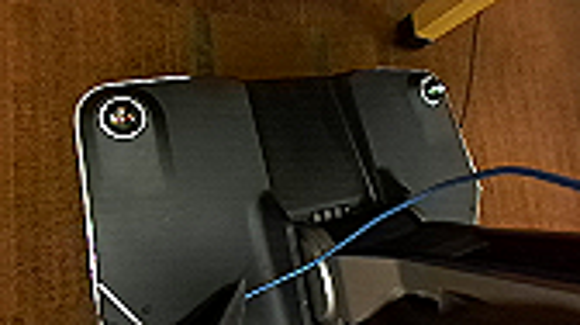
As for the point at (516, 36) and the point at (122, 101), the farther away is the point at (516, 36).
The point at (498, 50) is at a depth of 121 cm.
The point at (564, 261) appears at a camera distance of 23 cm.
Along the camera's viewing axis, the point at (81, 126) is 38 cm out.
